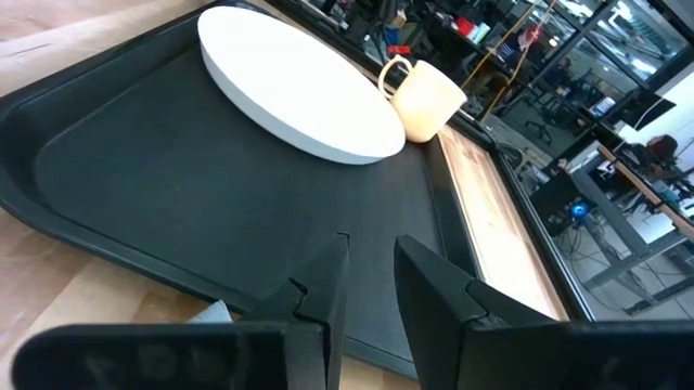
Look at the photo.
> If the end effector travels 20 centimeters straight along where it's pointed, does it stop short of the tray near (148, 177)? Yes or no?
no
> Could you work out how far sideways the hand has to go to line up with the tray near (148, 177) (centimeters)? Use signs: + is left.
13.5
